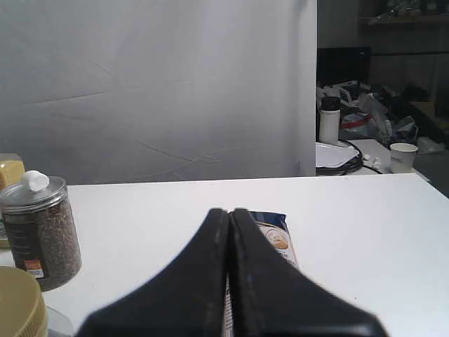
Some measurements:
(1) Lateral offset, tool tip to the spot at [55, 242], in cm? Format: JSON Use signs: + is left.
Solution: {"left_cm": 20.1}
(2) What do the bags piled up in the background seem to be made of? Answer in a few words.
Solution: Thin plastic, it seems
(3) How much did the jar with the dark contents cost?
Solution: I can't tell the jar's price from this photo.
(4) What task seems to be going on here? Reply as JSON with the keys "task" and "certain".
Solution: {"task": "reaching toward a packet on the white table, perhaps to pick it up or put it down", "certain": false}
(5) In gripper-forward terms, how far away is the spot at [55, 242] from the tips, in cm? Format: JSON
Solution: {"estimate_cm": 25.6}
